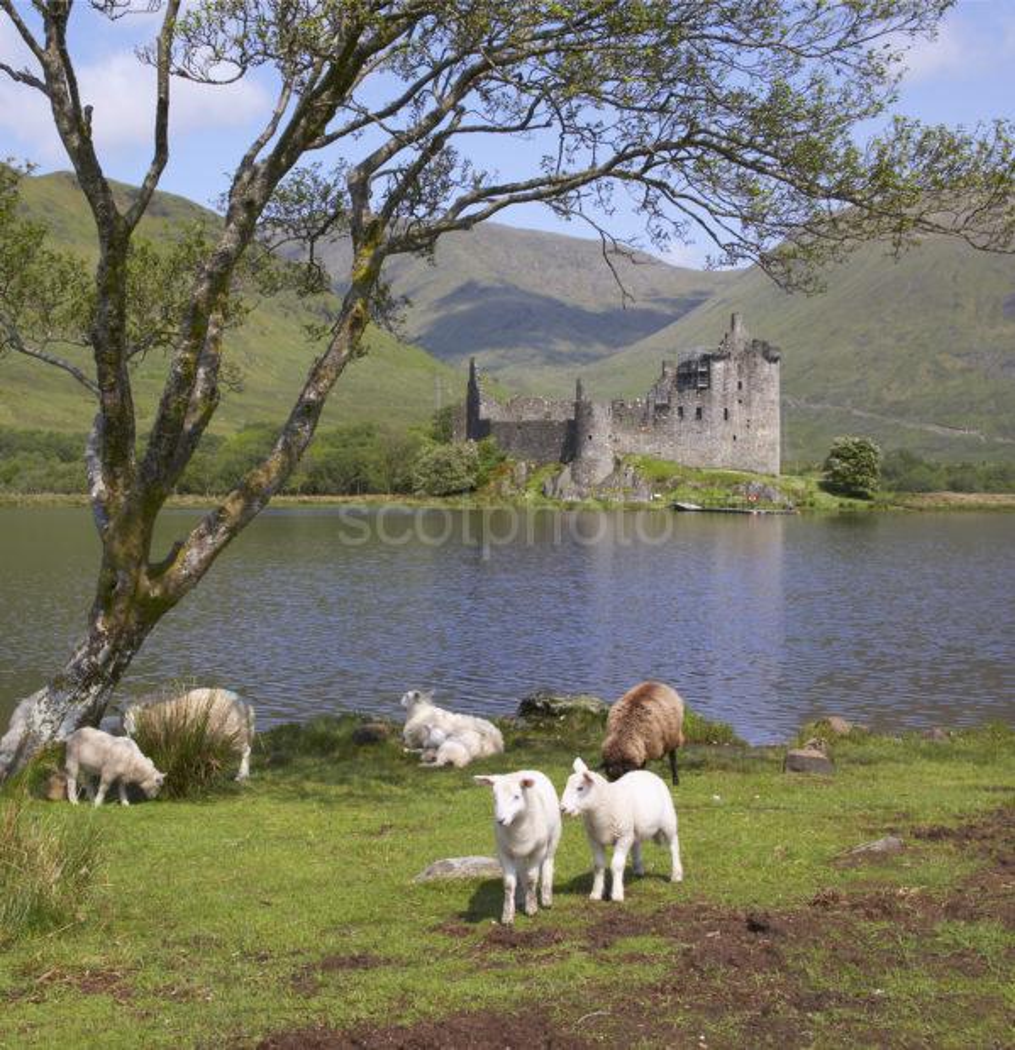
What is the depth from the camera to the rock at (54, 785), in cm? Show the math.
Edges: (56, 769), (56, 801)
Physical size parallel to the image plane ≈ 34.2 cm
Size in the image = 801 − 769 = 32 px
Focal length ≈ 1180 px
Distance = focal length × physical size ÷ size in the image = 1180 × 34.2 ÷ 32 = 1261.1 cm
